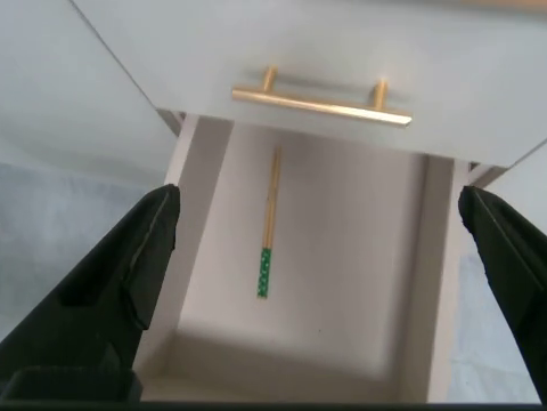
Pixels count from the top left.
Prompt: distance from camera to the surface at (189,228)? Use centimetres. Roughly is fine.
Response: about 53 cm

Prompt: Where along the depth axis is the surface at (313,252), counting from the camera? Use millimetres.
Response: about 563 mm

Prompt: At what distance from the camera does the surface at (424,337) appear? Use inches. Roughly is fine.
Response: about 17 in

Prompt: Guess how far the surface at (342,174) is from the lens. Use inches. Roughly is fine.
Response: about 23 in

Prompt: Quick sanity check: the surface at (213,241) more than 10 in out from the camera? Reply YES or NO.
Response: YES

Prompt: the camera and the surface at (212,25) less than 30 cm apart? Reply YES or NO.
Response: YES

